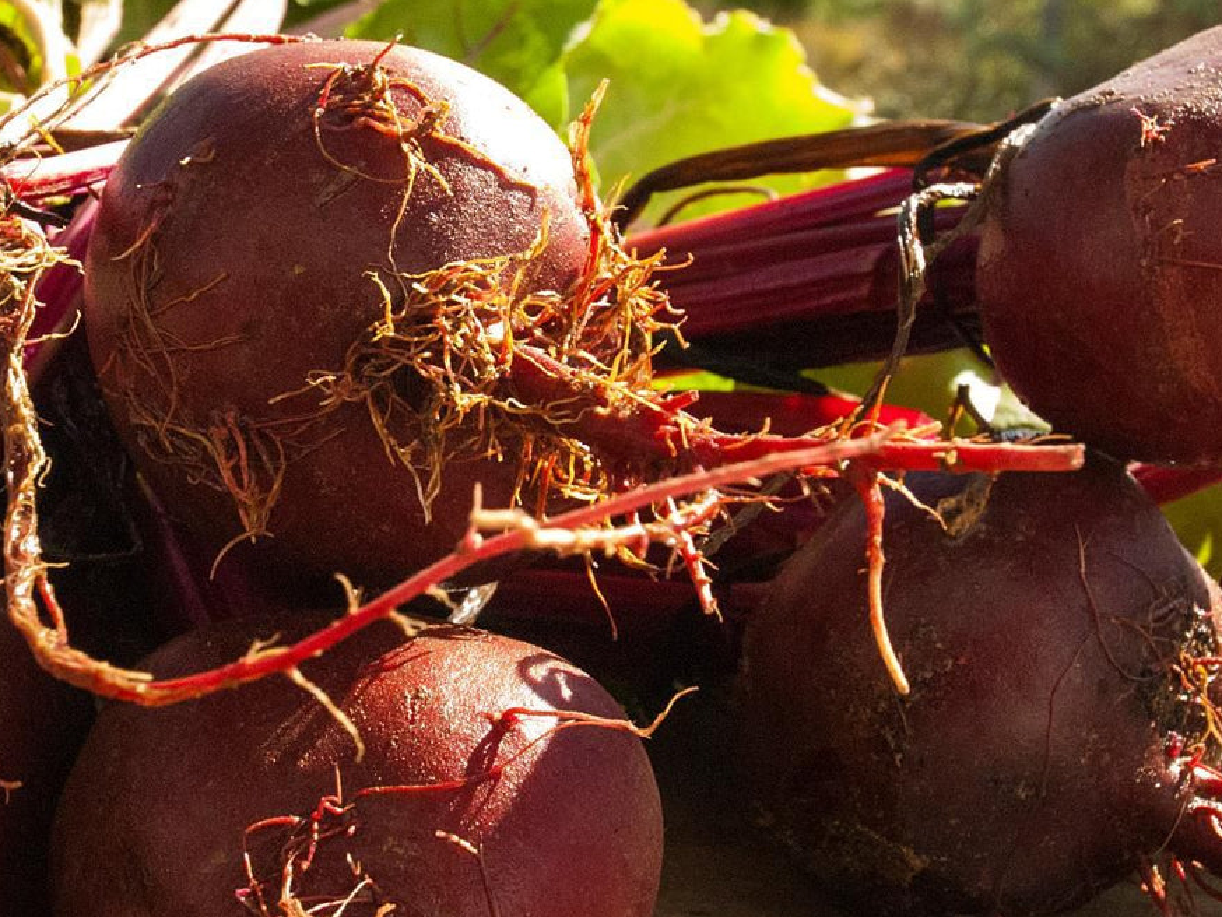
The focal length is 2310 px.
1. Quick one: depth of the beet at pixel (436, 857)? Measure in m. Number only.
0.282
